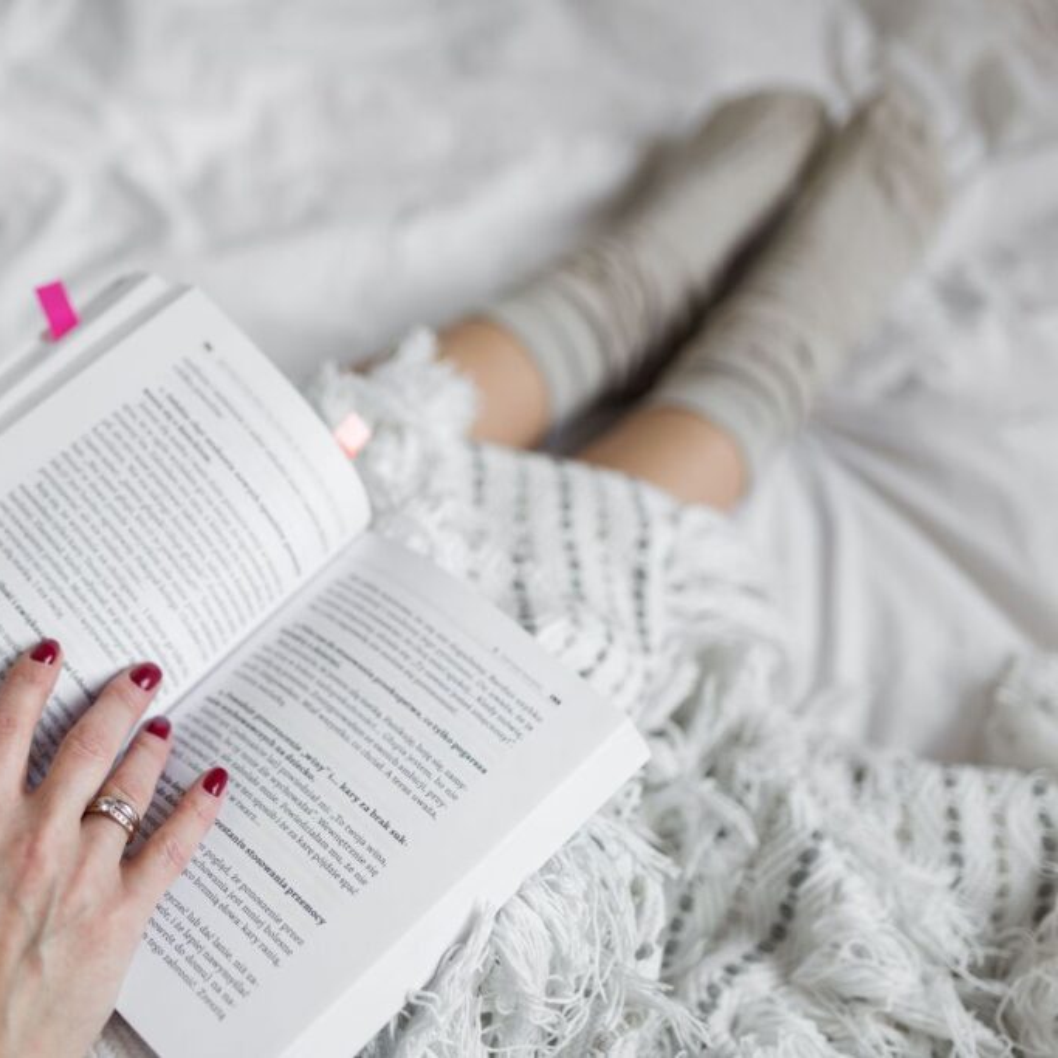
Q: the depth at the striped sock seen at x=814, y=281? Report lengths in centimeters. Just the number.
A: 106.4
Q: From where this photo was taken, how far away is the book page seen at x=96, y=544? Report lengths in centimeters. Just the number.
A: 77.4
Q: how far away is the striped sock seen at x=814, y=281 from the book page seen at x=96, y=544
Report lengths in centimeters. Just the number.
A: 46.3
